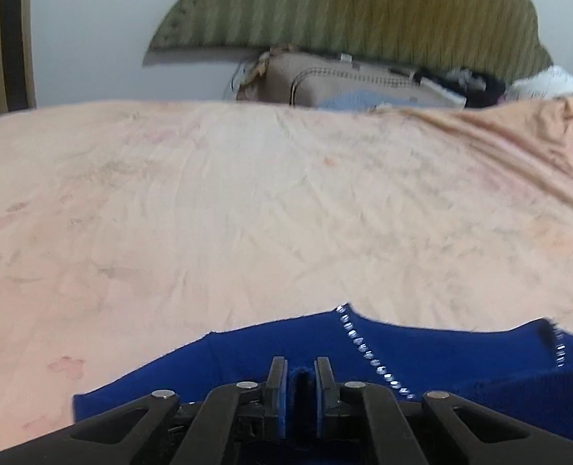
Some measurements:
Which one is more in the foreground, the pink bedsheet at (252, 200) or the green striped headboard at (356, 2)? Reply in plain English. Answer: Between the pink bedsheet at (252, 200) and the green striped headboard at (356, 2), the lens is nearest to the pink bedsheet.
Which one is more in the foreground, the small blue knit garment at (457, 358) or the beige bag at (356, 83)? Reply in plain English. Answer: Between the small blue knit garment at (457, 358) and the beige bag at (356, 83), the lens is nearest to the small blue knit garment.
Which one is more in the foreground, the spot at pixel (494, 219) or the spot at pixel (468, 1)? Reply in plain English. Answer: Between the spot at pixel (494, 219) and the spot at pixel (468, 1), the lens is nearest to the spot at pixel (494, 219).
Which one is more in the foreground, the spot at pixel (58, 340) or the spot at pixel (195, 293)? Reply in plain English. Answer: Between the spot at pixel (58, 340) and the spot at pixel (195, 293), the lens is nearest to the spot at pixel (58, 340).
